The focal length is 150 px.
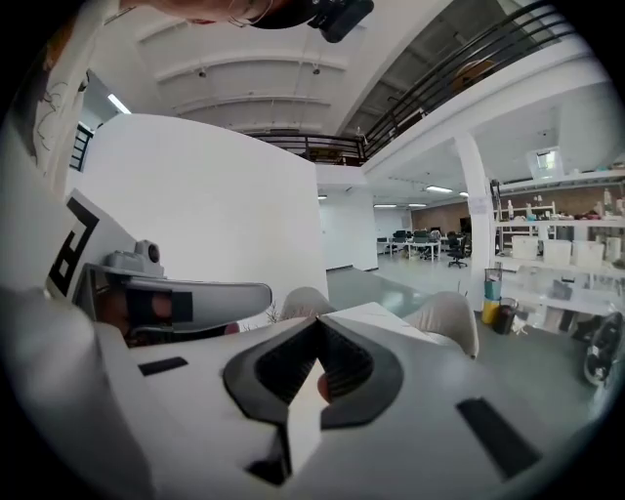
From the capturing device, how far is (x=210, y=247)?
855mm

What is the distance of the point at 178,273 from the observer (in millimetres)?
706

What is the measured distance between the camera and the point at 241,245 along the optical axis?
1.001 metres

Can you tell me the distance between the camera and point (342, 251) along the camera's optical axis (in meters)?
4.345

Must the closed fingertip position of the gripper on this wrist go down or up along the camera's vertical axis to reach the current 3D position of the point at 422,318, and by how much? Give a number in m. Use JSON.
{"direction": "down", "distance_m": 0.392}

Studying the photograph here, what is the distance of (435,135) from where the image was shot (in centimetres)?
162.0

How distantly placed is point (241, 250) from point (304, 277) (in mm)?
639

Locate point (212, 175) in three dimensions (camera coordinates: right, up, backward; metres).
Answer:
(-0.713, 0.499, -0.844)

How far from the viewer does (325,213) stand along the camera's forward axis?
4.228m

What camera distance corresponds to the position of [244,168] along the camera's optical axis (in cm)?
99.1

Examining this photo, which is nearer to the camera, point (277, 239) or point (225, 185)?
point (225, 185)

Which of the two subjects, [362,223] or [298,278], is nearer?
[298,278]

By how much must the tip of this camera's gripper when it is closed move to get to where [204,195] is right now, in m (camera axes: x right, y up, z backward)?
(-0.731, 0.395, -0.715)

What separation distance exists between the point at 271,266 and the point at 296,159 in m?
1.044

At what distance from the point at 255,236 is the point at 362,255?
3948 mm

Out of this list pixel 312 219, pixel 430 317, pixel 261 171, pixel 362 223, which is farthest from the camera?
pixel 362 223

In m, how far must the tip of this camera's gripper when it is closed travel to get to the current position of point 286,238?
1.186

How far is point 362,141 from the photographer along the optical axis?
3284 mm

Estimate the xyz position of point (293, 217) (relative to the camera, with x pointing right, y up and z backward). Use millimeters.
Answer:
(-196, 270, -1313)

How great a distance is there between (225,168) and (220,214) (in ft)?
1.129

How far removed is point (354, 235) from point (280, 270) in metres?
3.571

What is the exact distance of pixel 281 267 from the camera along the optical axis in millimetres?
1224

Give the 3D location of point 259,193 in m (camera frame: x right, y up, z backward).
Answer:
(-0.440, 0.419, -1.084)

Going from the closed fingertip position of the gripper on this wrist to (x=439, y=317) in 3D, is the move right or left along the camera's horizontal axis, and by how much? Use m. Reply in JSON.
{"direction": "right", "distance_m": 0.752}

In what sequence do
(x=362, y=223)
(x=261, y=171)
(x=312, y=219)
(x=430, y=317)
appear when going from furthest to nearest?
(x=362, y=223)
(x=312, y=219)
(x=261, y=171)
(x=430, y=317)

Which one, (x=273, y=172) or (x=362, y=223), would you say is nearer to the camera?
(x=273, y=172)

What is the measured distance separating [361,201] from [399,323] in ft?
14.518
